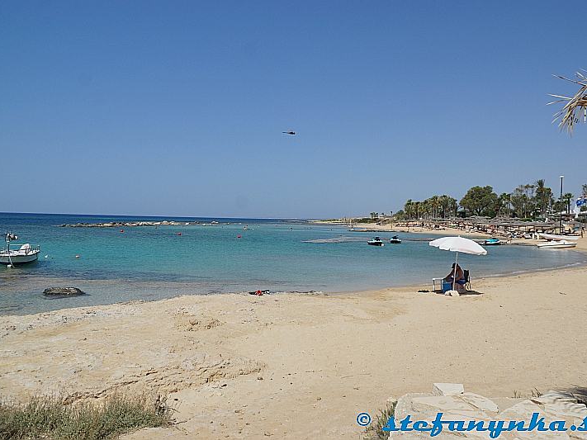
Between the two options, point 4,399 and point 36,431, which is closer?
point 36,431

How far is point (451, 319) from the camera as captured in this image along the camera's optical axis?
1020 centimetres

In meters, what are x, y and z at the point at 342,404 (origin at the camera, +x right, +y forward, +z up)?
(0.58, 5.15, -2.19)

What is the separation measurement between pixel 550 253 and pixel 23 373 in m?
42.8

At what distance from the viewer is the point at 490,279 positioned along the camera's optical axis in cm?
2080

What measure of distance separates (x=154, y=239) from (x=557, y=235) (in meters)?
49.0

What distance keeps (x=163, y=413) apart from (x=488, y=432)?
3326mm

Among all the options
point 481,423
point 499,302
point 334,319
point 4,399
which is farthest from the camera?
point 499,302

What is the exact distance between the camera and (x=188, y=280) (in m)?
20.6

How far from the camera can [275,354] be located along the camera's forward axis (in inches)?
299

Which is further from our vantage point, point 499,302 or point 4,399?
point 499,302

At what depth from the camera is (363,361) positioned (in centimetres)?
706

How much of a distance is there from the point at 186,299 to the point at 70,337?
5065 mm

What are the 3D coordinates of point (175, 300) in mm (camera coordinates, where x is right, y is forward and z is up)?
(-3456, 12776, -2374)

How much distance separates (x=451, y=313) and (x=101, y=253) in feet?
97.3

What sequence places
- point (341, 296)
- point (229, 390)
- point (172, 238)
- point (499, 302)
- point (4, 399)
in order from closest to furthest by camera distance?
point (4, 399) → point (229, 390) → point (499, 302) → point (341, 296) → point (172, 238)

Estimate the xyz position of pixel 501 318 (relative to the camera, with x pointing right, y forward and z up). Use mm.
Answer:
(4875, 10093, -2305)

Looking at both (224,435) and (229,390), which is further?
(229,390)

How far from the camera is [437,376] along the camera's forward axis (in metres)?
6.10

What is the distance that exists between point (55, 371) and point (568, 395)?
248 inches

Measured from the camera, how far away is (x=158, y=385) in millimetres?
5846

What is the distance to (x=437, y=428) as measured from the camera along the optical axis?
3.41 metres

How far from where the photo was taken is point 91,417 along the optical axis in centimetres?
427
